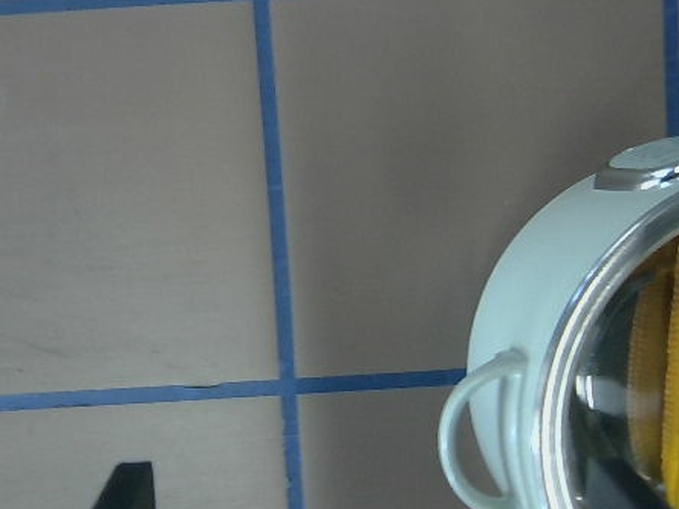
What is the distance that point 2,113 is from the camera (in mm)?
407

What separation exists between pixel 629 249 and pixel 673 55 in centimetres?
18.3

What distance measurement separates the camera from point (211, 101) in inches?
16.16

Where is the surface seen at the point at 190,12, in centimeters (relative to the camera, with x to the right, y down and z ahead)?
(-8.7, -14.1, 40.4)

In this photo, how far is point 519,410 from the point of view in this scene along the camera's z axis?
300mm

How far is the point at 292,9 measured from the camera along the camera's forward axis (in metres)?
0.406

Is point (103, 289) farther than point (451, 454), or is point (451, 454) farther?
point (103, 289)

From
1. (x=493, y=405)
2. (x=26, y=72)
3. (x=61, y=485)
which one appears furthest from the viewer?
(x=61, y=485)

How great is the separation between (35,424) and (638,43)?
42.5 cm

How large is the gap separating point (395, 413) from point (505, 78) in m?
0.210

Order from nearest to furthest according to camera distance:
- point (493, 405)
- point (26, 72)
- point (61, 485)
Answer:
point (493, 405) < point (26, 72) < point (61, 485)

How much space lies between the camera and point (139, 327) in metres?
0.423

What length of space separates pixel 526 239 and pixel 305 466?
0.193m

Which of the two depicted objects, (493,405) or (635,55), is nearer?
(493,405)

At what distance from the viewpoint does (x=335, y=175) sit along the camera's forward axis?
0.418 m

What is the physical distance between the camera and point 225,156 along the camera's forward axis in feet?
1.359

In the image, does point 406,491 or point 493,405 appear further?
point 406,491

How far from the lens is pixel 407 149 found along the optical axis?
41.7 centimetres

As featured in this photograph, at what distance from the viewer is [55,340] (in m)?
0.422

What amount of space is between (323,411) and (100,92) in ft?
0.762

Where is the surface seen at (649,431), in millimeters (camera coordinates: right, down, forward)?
(165, 94, 389)

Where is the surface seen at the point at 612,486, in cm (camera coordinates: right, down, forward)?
(5.1, 4.3, 13.7)
